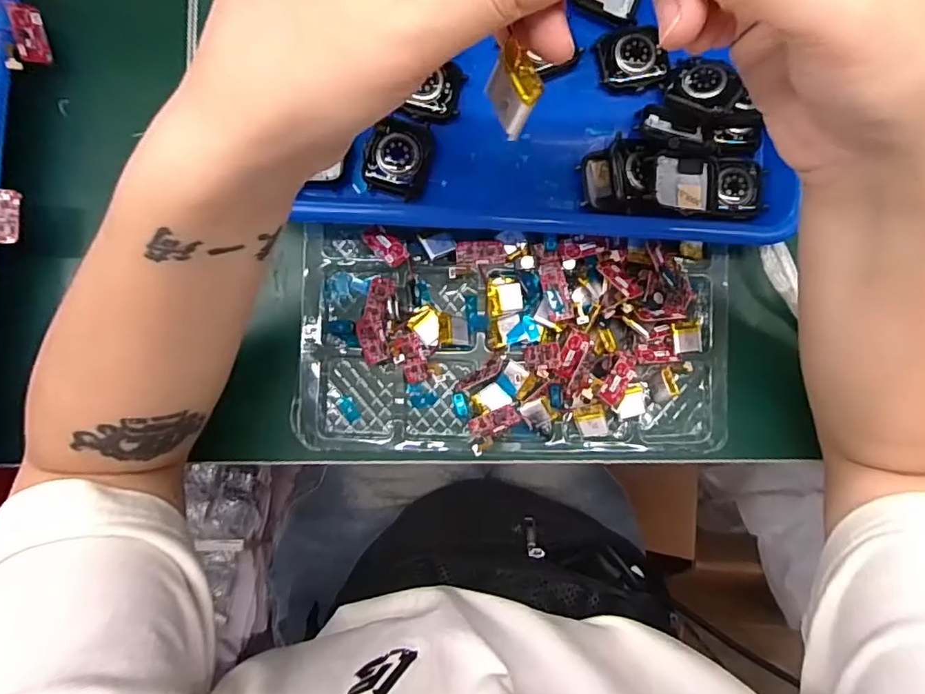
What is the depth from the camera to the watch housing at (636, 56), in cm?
32.6
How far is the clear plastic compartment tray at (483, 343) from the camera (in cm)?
33.1
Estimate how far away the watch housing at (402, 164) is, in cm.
31.6
